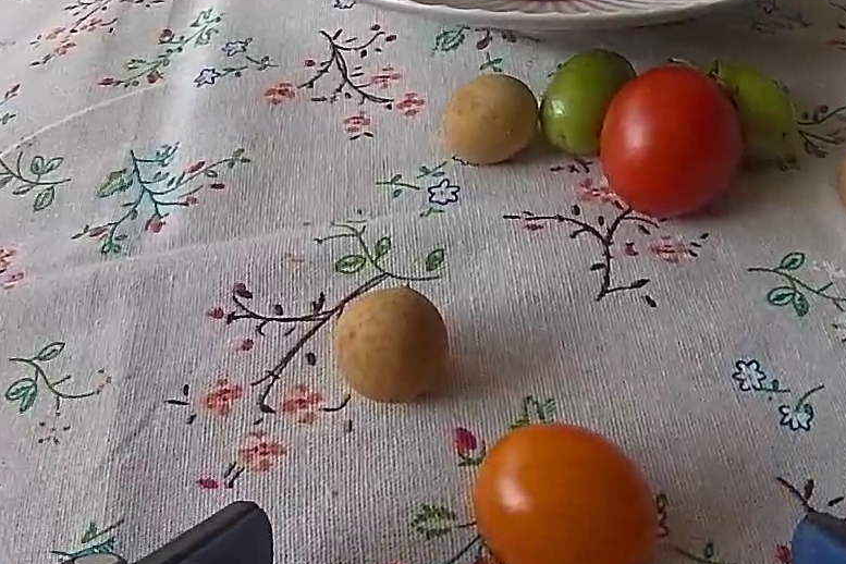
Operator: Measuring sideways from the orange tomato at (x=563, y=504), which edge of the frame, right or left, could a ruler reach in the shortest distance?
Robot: Right
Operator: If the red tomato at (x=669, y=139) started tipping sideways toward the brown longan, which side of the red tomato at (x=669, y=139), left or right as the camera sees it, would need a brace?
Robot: Left
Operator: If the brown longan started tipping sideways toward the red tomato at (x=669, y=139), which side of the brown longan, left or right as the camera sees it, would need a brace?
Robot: Right
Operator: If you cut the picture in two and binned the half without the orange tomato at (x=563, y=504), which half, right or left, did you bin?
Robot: Left
